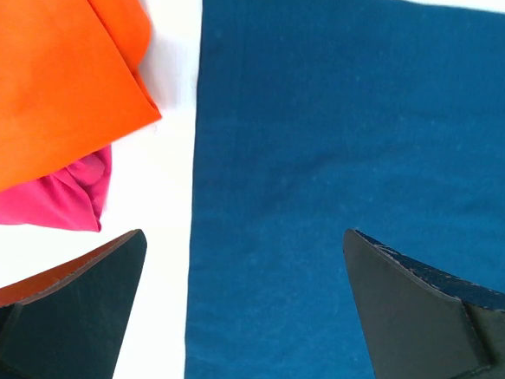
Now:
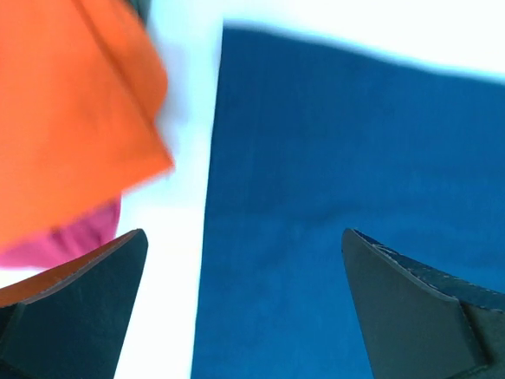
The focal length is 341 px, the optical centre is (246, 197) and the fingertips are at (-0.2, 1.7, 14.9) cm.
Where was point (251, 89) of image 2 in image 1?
[234, 33]
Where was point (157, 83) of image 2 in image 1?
[141, 34]
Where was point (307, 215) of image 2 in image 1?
[294, 164]
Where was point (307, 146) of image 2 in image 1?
[292, 91]
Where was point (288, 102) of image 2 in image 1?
[272, 45]
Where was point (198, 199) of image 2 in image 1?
[186, 151]
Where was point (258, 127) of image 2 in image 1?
[242, 73]
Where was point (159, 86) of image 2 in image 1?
[143, 36]
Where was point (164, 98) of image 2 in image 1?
[147, 47]
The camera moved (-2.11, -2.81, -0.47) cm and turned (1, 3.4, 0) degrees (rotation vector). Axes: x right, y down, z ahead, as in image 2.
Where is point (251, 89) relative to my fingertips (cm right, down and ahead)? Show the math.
In image 1: (234, 33)
Lens distortion: small
Corrected for the turn = (234, 33) rotated by (-1, -3.4, 0) degrees = (214, 40)
Shift in y = 40 - 89 = -49 px
Pixels from centre = 40 - 197 = -157 px
Depth = (focal length * move down - pixels from centre * move ahead) / shift = (341 * (-2.81) - (-157) * (-0.47)) / (-49) = (-958.21 - 73.79) / (-49) = -1032 / (-49) = 21.1 cm
Right of the camera = (x - centre x) * depth / focal length = (251 - 246) * 21.1 / 341 = 0.3 cm
Down from the camera = (y - centre y) * depth / focal length = (89 - 197) * 21.1 / 341 = -6.7 cm
Offset = (right, down, depth) - fingertips = (0.3, -6.7, 21.1) - (-0.2, 1.7, 14.9) = (0.5, -8.4, 6.2) cm
Would closing now pinch that exact spot? no
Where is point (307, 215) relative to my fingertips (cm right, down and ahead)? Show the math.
In image 1: (294, 164)
Lens distortion: small
Corrected for the turn = (294, 164) rotated by (-1, -3.4, 0) degrees = (273, 170)
Shift in y = 170 - 215 = -45 px
Pixels from centre = 170 - 197 = -27 px
Depth = (focal length * move down - pixels from centre * move ahead) / shift = (341 * (-2.81) - (-27) * (-0.47)) / (-45) = (-958.21 - 12.69) / (-45) = -970.9 / (-45) = 21.6 cm
Right of the camera = (x - centre x) * depth / focal length = (307 - 246) * 21.6 / 341 = 3.9 cm
Down from the camera = (y - centre y) * depth / focal length = (215 - 197) * 21.6 / 341 = 1.1 cm
Offset = (right, down, depth) - fingertips = (3.9, 1.1, 21.6) - (-0.2, 1.7, 14.9) = (4.1, -0.6, 6.7) cm
Would closing now pinch that exact spot? no
